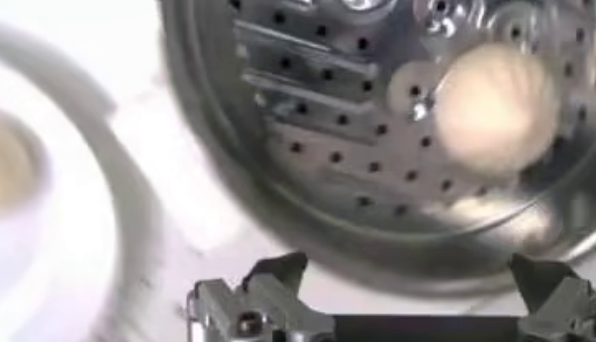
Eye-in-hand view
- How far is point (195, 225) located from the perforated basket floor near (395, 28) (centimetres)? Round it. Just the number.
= 26
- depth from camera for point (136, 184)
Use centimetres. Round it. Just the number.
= 47
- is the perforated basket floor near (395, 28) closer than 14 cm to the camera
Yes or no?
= no
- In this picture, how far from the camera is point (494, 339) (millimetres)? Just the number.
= 152
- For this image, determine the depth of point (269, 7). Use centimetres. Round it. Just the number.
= 31
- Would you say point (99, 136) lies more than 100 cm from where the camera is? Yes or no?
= no
